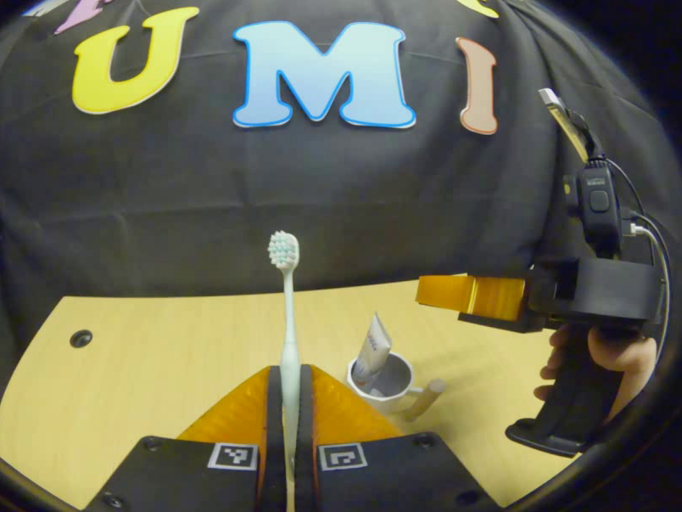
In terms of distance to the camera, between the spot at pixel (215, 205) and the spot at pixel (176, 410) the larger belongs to the spot at pixel (215, 205).
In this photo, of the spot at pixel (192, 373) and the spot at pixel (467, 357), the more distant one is the spot at pixel (467, 357).
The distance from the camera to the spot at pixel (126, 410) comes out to 250 mm.
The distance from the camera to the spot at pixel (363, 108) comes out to 526 mm.
